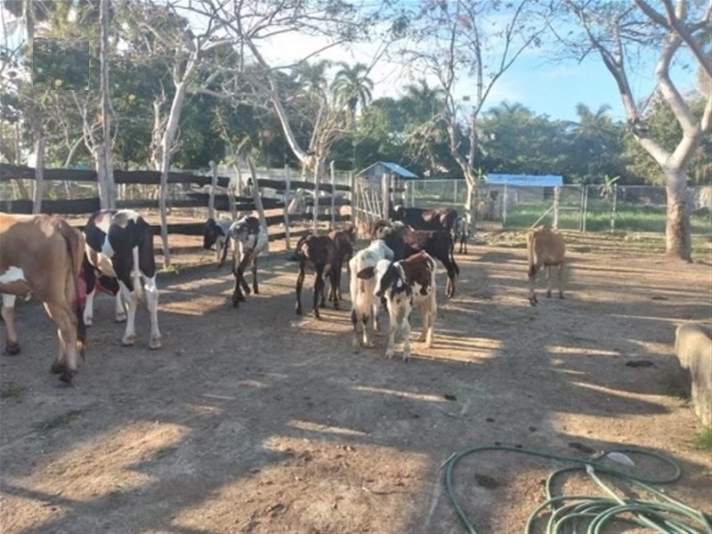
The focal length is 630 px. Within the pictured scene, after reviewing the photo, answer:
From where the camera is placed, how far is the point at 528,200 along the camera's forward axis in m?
36.3

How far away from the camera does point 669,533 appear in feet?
10.6

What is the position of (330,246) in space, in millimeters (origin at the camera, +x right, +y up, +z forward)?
(-340, 280, 8430)

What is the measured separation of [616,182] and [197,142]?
3148cm

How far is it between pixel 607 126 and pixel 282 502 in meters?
61.9

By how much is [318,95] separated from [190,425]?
90.4 feet

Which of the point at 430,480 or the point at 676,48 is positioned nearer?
the point at 430,480

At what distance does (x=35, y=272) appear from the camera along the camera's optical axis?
5234 millimetres

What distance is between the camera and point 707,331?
5.57 m

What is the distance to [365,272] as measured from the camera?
21.8ft

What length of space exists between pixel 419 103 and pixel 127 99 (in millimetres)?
26400

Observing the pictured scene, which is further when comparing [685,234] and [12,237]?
[685,234]

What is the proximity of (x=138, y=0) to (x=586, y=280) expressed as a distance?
11.8 m

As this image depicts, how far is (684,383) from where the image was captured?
5.50 meters

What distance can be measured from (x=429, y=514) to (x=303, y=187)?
47.3 feet

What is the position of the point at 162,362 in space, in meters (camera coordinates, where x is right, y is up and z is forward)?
(-1.88, -0.93, 6.12)

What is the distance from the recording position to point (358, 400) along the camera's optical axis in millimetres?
5184

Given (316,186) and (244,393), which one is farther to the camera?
(316,186)

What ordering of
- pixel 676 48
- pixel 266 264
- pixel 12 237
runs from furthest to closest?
pixel 676 48 > pixel 266 264 > pixel 12 237

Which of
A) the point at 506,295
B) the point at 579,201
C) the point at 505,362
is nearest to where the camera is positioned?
the point at 505,362

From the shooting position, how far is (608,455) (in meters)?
4.20

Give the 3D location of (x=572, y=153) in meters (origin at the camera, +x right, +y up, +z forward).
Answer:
(19.92, 10.43, 57.81)

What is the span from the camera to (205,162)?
39.5 meters
